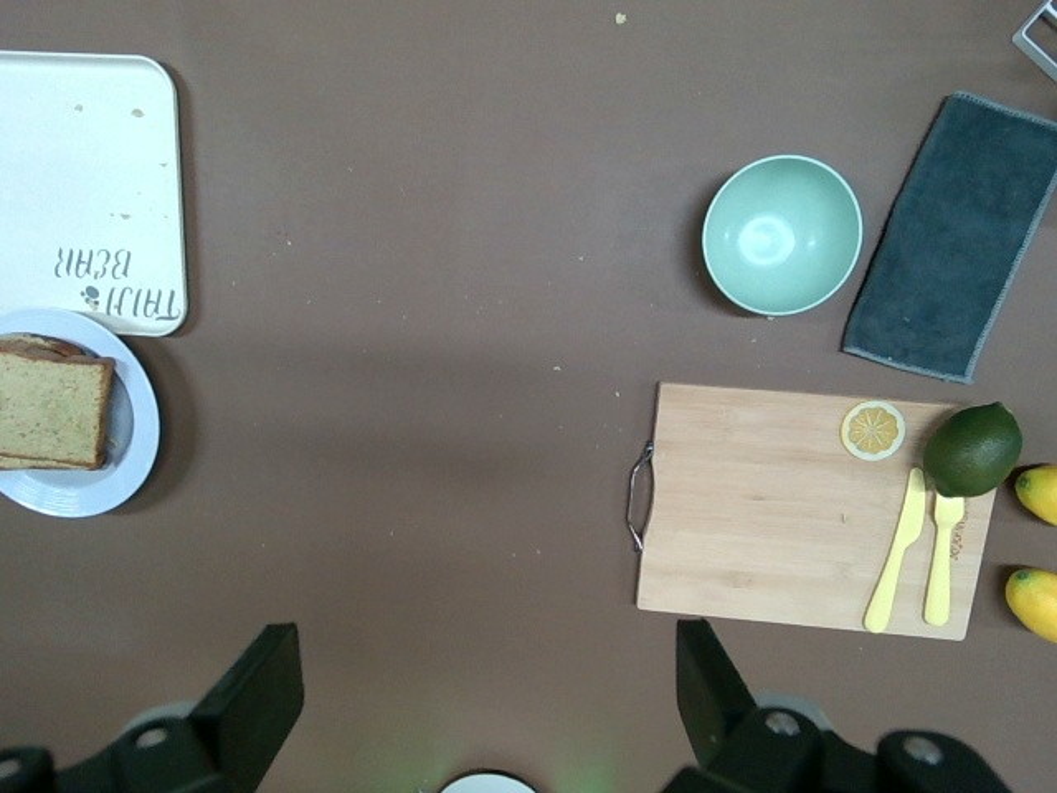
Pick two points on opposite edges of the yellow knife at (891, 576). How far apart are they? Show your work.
Physical span ≈ 16.3 cm
Edges: (875, 631), (923, 476)
Span in the image = √((923 - 875)² + (631 - 476)²) = 162 px
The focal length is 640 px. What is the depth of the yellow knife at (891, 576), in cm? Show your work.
Distance from the camera = focal length × physical span / span in the image = 640 × 16.3 / 162 = 64.4 cm
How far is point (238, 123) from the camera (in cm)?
61.1
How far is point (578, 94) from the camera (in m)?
0.581
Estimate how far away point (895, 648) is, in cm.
64.6
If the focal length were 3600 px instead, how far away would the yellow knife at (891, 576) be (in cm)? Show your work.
Distance from the camera = focal length × physical span / span in the image = 3600 × 16.3 / 162 = 362.2 cm
